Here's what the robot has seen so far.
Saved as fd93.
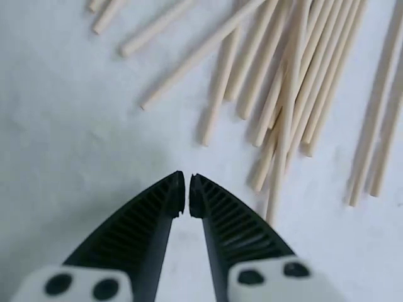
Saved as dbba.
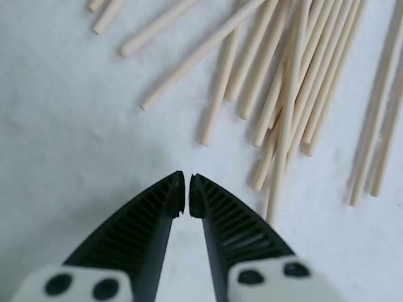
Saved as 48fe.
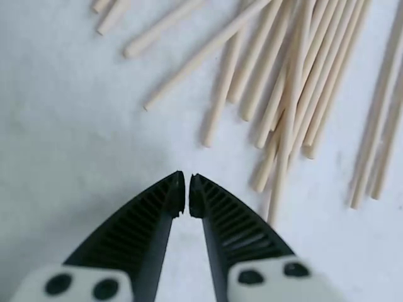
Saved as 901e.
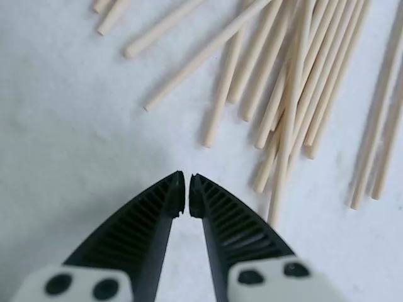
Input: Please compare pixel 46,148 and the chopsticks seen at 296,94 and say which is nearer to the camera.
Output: Pixel 46,148.
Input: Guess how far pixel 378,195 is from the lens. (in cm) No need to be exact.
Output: About 19 centimetres.
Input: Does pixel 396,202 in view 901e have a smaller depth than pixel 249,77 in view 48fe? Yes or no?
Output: No.
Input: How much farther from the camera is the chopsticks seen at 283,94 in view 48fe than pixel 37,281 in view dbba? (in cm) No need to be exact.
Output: 10 centimetres.
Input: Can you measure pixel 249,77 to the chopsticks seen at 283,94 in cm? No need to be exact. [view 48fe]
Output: About 2 centimetres.
